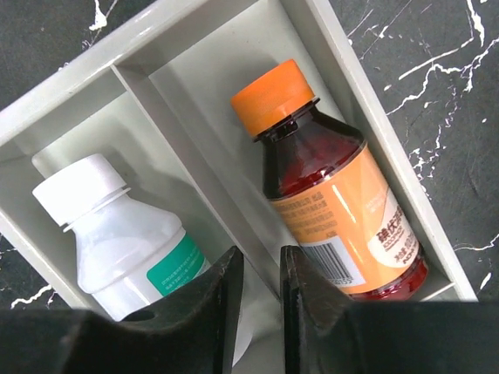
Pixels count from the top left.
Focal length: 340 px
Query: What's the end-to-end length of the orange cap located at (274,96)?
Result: About 2.6 cm, I think.
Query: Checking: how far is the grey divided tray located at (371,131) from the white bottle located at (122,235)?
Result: Close to 10.1 cm.
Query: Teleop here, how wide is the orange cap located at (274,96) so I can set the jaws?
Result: Somewhere near 1.5 cm.
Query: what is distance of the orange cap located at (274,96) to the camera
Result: Close to 11.5 cm.
